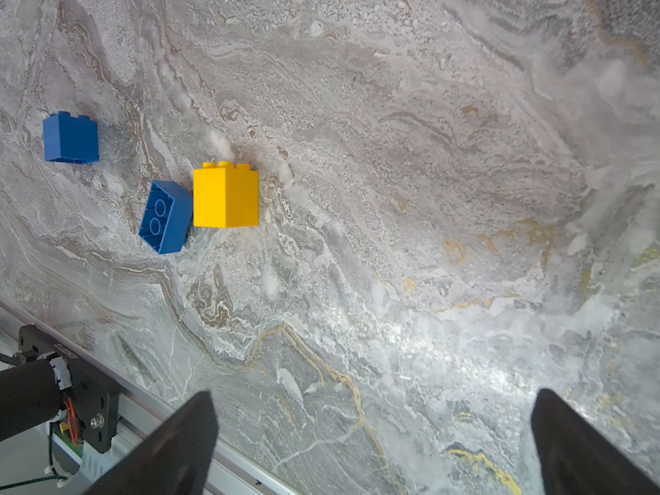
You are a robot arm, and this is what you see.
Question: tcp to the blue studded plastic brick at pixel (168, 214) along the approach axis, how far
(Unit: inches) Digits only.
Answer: 7.4

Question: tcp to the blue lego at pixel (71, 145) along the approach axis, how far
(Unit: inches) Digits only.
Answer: 10.4

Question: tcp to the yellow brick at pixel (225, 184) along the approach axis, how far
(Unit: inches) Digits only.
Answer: 6.1

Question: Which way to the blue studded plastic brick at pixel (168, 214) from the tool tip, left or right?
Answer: left

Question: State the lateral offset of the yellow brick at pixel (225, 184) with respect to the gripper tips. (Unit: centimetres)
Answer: left by 9.6

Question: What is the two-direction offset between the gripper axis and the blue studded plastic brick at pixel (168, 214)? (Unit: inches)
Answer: left by 6.4 and down by 1.4

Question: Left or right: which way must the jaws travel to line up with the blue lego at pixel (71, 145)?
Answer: left

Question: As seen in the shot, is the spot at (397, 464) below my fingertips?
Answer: yes

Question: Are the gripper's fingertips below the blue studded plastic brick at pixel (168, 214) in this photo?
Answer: yes

